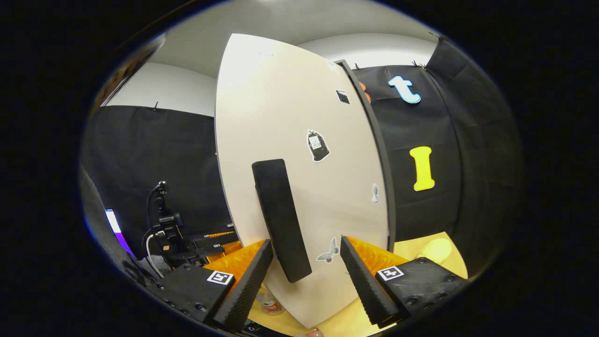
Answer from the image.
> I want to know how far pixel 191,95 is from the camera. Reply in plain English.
Pixel 191,95 sits about 111.7 cm away.
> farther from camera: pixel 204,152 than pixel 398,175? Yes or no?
Yes.
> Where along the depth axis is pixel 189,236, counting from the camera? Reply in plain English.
Maybe 82.6 cm.
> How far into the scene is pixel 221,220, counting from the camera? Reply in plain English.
The depth is 101.8 cm.
